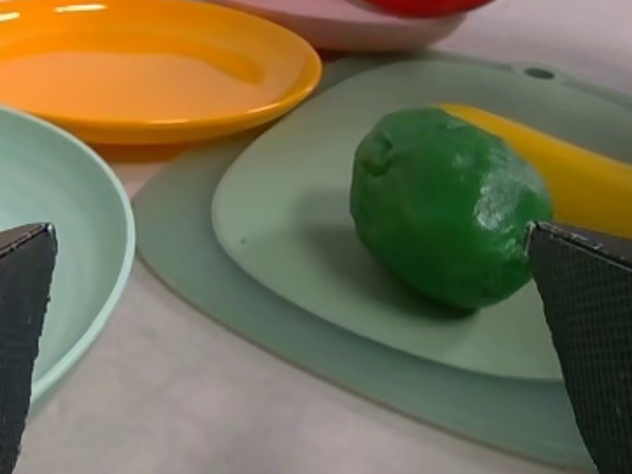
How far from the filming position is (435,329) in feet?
0.665

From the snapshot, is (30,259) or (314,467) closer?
(30,259)

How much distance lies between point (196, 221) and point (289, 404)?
0.081m

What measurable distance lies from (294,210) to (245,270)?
4.0 centimetres

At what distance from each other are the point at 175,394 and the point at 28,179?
0.323ft

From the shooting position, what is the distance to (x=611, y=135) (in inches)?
14.09

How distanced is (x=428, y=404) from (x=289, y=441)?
0.038 m

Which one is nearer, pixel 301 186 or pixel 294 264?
pixel 294 264

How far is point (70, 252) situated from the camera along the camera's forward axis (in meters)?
0.196

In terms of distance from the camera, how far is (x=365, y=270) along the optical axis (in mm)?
222

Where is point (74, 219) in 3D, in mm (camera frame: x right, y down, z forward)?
(-75, -5, 206)

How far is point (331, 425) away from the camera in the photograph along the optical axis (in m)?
0.174

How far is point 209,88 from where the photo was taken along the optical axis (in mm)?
331

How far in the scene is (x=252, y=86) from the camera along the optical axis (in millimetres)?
338

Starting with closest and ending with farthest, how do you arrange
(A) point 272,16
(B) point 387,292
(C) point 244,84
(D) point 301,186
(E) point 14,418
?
(E) point 14,418 → (B) point 387,292 → (D) point 301,186 → (C) point 244,84 → (A) point 272,16

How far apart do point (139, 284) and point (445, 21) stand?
0.281m

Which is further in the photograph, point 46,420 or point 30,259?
point 46,420

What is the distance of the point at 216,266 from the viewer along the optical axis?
215mm

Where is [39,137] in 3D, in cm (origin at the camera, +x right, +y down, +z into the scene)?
(-9.6, -3.5, 22.8)

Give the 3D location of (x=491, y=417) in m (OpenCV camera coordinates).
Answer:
(0.043, 0.045, 0.182)

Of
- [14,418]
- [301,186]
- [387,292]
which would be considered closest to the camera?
[14,418]

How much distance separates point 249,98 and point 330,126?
4.2 centimetres

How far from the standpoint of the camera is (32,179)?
8.72 inches
